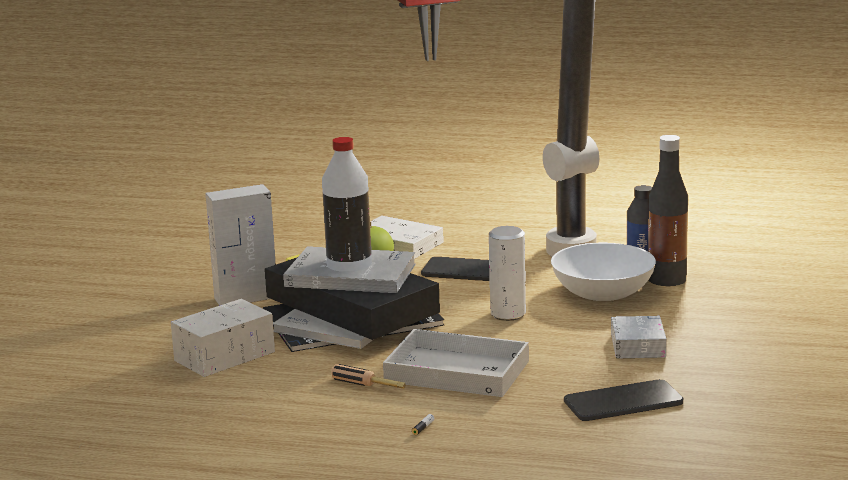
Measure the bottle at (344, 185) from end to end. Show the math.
True size ≈ 19.8 cm
Opposite edges: (342, 137), (349, 271)
Size in the image = √((349 − 342)² + (271 − 137)²) = 134 px
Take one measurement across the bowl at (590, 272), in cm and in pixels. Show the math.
True size ≈ 14.7 cm
Opposite edges: (554, 272), (652, 272)
Size in the image = 652 − 554 = 98 px
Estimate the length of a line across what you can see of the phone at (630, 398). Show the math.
True size ≈ 14.8 cm
Opposite edges: (570, 408), (676, 391)
Size in the image = √((676 − 570)² + (408 − 391)²) = 107 px
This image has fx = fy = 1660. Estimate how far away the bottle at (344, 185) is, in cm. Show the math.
Distance from the camera = focal length × true size ÷ size in the image = 1660 × 19.8 ÷ 134 = 245.3 cm
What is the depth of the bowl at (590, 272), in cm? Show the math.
Distance from the camera = focal length × true size ÷ size in the image = 1660 × 14.7 ÷ 98 = 249.0 cm
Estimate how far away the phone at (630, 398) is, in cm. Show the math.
Distance from the camera = focal length × true size ÷ size in the image = 1660 × 14.8 ÷ 107 = 229.6 cm
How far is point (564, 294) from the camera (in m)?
2.555
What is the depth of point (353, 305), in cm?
237.1
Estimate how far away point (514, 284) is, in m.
2.444
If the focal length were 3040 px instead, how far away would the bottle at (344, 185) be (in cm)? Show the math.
Distance from the camera = focal length × true size ÷ size in the image = 3040 × 19.8 ÷ 134 = 449.2 cm
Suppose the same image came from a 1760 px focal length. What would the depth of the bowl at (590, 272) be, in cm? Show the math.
Distance from the camera = focal length × true size ÷ size in the image = 1760 × 14.7 ÷ 98 = 264.0 cm
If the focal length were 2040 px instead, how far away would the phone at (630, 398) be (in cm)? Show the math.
Distance from the camera = focal length × true size ÷ size in the image = 2040 × 14.8 ÷ 107 = 282.2 cm
